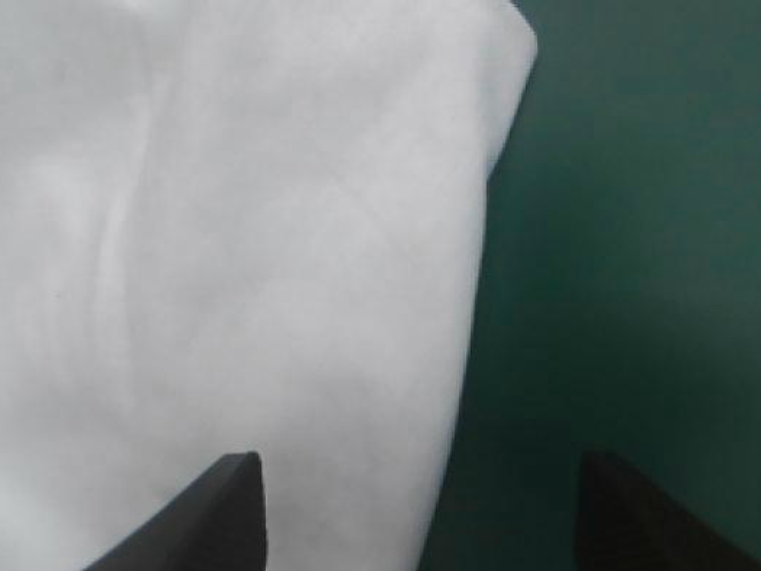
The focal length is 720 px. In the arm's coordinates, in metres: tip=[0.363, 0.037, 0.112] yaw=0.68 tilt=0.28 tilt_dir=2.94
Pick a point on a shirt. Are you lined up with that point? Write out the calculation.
Shirt: pixel (206, 291)
Going straight down, the gripper lands at: (438, 444)
Error right in the picture ~ -0.053 m
Error up in the picture ~ 0.030 m
Picture right, in the arm's axes = (cos(yaw), sin(yaw)) = (cos(0.68), sin(0.68)) = (0.778, 0.629)
Picture up, in the arm's axes = (-sin(yaw), cos(yaw)) = (-0.629, 0.778)
Move = error right * picture right + error up * picture up = -0.053 * (0.778, 0.629) + 0.030 * (-0.629, 0.778) = (-0.060, -0.010) m
Target = tip + move = (0.363, 0.037) + (-0.060, -0.010) = (0.303, 0.027) m
Distance to move = sqrt((-0.060)**2 + (-0.010)**2) = 0.061 m
Lined up (within 0.02 m)? 0.061 >= 0.02, so no
